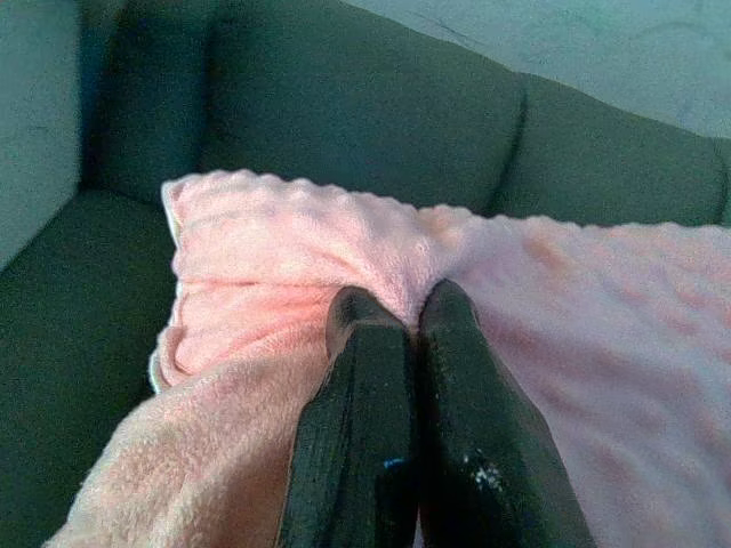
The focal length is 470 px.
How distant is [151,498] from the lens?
0.073 meters

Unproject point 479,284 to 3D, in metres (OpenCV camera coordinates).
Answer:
(0.027, 0.002, 0.120)

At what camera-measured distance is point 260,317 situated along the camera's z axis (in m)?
0.121

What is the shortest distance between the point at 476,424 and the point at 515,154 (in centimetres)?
86.8

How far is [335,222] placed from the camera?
12.3cm

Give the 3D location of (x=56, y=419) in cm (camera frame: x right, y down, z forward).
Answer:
(-28.6, 12.7, 40.6)

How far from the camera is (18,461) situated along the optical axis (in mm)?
362

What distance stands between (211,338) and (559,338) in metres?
0.094

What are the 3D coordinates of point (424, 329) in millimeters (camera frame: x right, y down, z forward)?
(8, 9, 80)

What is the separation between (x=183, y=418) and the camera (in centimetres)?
8.4

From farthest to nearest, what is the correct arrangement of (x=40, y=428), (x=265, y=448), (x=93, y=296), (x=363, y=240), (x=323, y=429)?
1. (x=93, y=296)
2. (x=40, y=428)
3. (x=363, y=240)
4. (x=265, y=448)
5. (x=323, y=429)

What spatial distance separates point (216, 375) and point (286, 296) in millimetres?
33

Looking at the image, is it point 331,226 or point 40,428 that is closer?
point 331,226

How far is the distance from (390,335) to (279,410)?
0.032 m

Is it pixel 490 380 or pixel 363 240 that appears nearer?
pixel 490 380

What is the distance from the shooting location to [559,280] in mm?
145

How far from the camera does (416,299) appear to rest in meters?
0.096

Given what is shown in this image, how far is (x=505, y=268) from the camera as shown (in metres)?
0.133

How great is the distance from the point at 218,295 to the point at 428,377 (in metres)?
0.087

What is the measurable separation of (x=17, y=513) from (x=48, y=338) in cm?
16.2

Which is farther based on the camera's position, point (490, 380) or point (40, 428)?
point (40, 428)

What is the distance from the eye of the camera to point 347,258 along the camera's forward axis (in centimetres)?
11.2

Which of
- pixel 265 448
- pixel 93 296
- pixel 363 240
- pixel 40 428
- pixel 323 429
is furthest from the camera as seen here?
pixel 93 296
